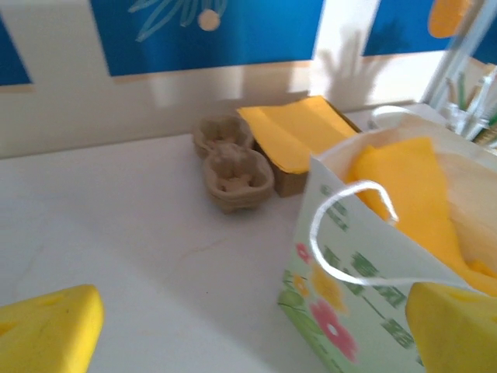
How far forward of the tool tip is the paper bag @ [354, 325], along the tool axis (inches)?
4.5

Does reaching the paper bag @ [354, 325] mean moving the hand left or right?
right

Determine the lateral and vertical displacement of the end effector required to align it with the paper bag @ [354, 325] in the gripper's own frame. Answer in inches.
3.5 to the right / 5.8 down

